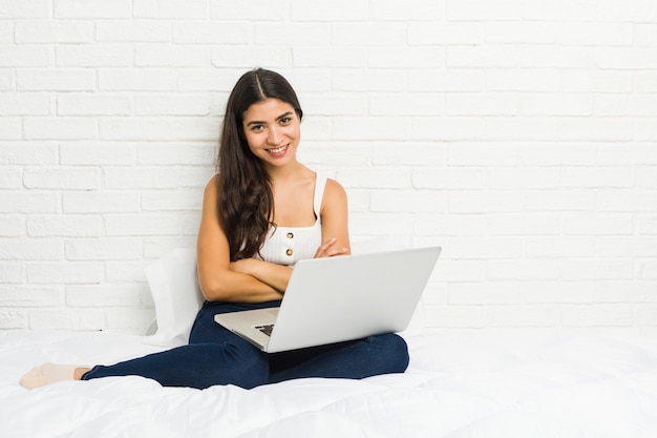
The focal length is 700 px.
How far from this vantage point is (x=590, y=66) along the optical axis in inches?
95.7

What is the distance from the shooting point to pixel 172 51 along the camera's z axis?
236 cm

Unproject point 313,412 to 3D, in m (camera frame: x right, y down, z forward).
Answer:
(-0.03, 0.37, 1.33)

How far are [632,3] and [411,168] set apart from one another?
949 millimetres

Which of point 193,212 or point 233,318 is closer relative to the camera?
point 233,318

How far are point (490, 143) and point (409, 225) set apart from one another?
0.40m

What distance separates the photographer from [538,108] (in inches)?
95.8

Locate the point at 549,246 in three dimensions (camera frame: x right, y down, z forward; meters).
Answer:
(0.79, 0.10, 2.49)

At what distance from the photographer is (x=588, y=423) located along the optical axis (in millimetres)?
1323

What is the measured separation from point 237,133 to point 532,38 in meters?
1.08

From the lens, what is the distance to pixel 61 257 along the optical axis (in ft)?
7.96

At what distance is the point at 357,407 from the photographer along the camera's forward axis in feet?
4.48

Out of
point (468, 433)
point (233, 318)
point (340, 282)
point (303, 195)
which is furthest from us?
point (303, 195)

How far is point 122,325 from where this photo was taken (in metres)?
2.46

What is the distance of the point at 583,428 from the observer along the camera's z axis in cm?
131

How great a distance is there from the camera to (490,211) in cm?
247

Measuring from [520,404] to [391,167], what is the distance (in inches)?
46.2

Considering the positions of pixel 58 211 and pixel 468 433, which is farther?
pixel 58 211

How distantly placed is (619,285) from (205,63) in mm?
1669

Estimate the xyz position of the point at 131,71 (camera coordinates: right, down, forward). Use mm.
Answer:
(-668, -498, 2361)

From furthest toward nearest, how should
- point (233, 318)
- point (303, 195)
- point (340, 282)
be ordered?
point (303, 195), point (233, 318), point (340, 282)

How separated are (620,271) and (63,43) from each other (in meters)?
2.11
